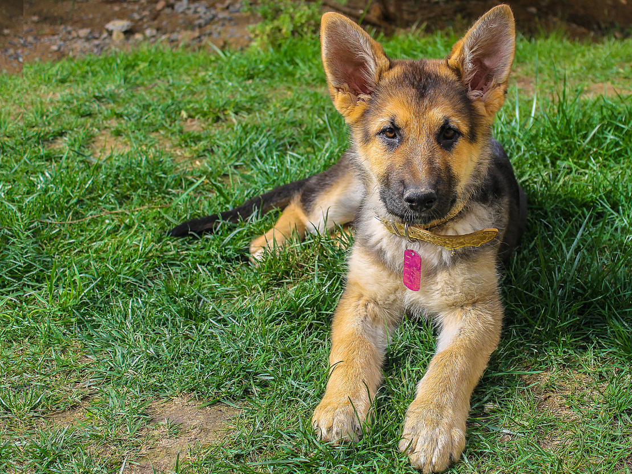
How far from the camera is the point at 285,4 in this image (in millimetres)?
6856

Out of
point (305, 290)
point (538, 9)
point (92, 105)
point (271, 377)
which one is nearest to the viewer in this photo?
point (271, 377)

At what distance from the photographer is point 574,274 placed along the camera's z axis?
133 inches

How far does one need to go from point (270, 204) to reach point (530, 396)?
2.20 m

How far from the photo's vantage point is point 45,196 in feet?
14.4

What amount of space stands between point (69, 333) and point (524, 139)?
3371mm

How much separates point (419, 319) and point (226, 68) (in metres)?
3.99

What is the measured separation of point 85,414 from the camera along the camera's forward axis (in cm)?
294

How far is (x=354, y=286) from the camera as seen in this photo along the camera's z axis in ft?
10.9

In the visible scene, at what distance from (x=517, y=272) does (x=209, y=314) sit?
1795 mm

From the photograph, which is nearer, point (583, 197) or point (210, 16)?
point (583, 197)

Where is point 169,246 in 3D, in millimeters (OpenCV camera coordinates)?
(-935, 61, 4053)

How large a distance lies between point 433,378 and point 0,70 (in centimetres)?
626

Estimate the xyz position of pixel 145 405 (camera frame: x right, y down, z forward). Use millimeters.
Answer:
(-793, 787, 2950)

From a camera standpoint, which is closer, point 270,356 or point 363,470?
point 363,470

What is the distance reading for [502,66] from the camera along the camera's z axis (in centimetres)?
309

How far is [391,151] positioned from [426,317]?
919 mm

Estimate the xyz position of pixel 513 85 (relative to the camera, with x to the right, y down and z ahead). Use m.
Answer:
(1.90, -1.46, 5.86)

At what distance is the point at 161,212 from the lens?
4.39 m

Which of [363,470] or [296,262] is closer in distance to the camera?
[363,470]

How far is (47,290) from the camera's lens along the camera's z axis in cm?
369

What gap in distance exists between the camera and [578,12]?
9.16 m

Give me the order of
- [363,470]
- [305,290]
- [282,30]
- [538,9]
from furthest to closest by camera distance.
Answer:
[538,9] > [282,30] > [305,290] > [363,470]
